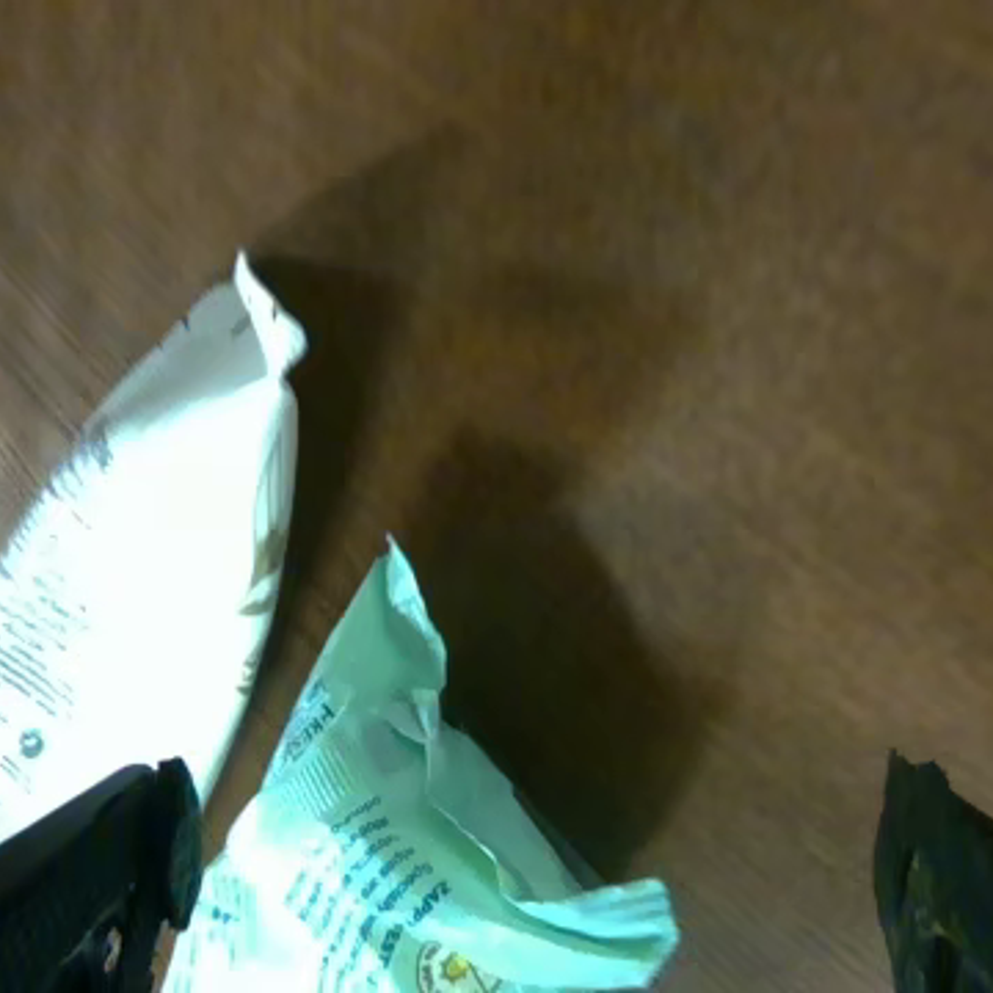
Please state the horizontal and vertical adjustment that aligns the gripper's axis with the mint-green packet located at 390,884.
left: 1.6 cm; down: 2.2 cm
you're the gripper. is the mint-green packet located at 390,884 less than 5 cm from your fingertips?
yep
